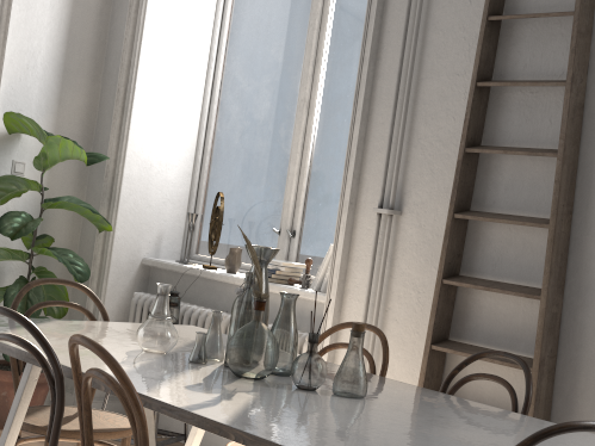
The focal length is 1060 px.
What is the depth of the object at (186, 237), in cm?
603.2
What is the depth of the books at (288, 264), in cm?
540.1
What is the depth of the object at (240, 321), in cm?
331.5
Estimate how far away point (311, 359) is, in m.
3.02
